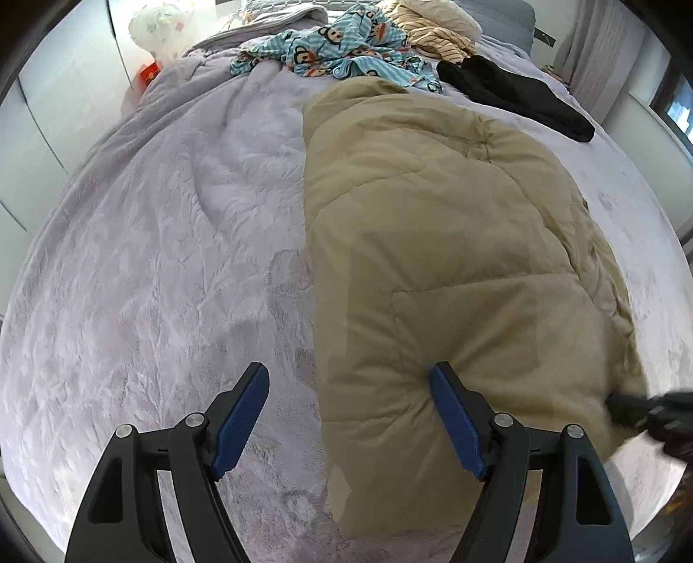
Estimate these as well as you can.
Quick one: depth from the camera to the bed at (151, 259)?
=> Approximately 8.5 in.
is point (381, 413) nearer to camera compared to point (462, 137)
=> Yes.
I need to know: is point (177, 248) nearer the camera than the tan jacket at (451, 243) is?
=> No.
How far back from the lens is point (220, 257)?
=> Approximately 8.7 in.
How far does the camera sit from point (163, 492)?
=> Approximately 5.0 in.
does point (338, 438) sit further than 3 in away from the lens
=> Yes.
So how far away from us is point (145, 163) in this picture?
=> Approximately 10.6 in.
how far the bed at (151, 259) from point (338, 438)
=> Approximately 9.6 in.
